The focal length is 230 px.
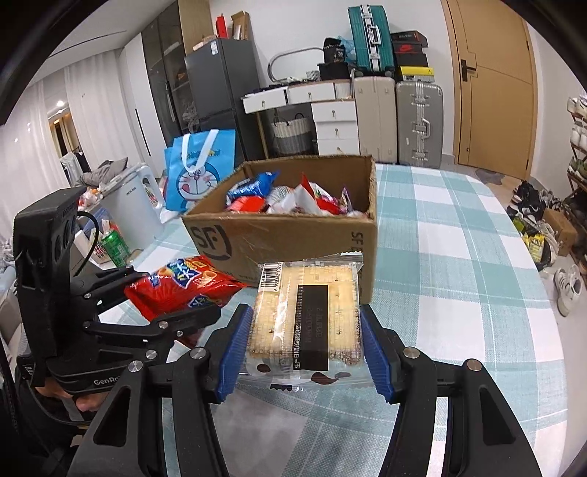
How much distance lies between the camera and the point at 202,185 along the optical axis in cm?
67.6

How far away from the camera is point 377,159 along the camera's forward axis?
181.7 centimetres

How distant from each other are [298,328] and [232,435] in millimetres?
147

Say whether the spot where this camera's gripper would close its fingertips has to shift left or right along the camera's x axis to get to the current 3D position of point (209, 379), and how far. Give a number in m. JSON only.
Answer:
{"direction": "left", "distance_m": 0.034}

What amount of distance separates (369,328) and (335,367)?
2.7cm

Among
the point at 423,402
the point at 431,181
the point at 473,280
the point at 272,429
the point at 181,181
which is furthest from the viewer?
the point at 181,181

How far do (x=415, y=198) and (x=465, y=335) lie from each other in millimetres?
311

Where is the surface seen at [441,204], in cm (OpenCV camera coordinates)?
(27.7, -10.1, 38.8)

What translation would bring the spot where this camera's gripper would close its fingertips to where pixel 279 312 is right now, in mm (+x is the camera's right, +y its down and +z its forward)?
(-15, -4, -8)

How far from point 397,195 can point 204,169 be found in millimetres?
593

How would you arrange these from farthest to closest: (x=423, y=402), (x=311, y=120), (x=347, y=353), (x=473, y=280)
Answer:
(x=311, y=120)
(x=473, y=280)
(x=347, y=353)
(x=423, y=402)

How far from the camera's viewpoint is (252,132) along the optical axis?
7.213 feet

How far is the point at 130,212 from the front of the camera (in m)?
0.560

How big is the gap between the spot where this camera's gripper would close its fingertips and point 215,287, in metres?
0.070

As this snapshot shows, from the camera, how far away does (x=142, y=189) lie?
1.938 feet

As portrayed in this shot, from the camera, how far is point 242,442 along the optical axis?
0.144m

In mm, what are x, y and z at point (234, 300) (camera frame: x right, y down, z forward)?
(-91, 60, 280)

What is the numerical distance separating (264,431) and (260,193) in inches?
10.56

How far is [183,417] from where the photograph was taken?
4.4 centimetres

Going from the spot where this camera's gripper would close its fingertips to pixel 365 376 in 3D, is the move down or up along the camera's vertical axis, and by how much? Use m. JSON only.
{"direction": "down", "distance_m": 0.034}

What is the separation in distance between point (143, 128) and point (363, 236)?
13.474 ft

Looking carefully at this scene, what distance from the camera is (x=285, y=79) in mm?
1875

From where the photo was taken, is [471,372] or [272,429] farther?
[272,429]

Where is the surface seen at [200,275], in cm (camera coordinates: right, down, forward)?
(-7.6, 1.6, 15.3)

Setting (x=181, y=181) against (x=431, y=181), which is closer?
(x=431, y=181)

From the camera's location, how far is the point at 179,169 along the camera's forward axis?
2.145 ft

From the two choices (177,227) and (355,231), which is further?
(177,227)
